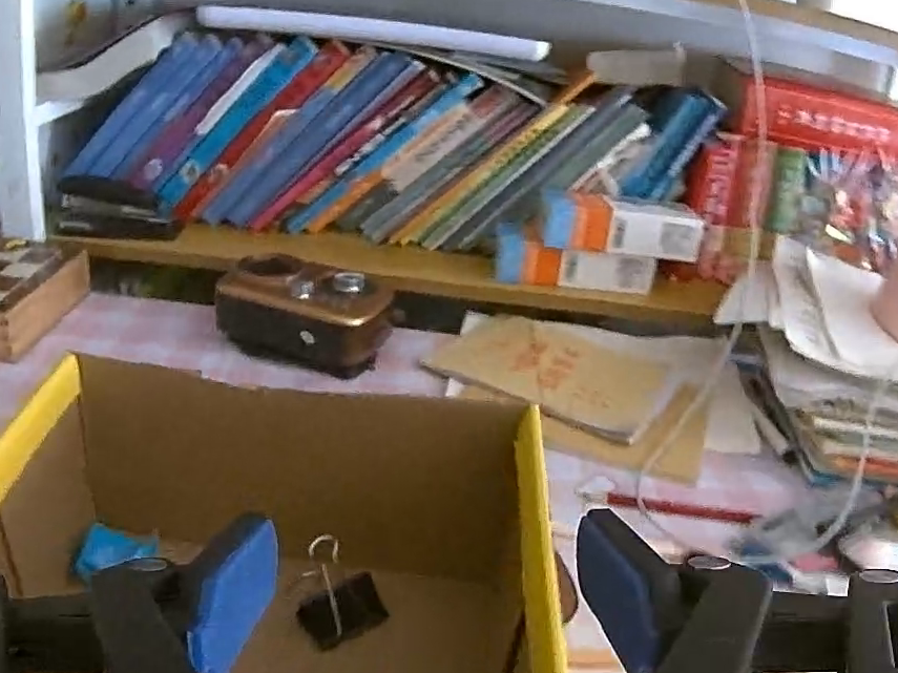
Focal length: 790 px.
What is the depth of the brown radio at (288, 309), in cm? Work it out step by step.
Actual size ≈ 14.2 cm
Opposite edges: (215, 291), (387, 335)
Size in pixels = √((387 − 215)² + (335 − 291)²) = 178 px
Depth = focal length × actual size ÷ size in pixels = 790 × 14.2 ÷ 178 = 63.0 cm
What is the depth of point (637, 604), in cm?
9.9
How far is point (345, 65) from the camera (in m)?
0.689
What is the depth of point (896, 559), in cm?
43.7
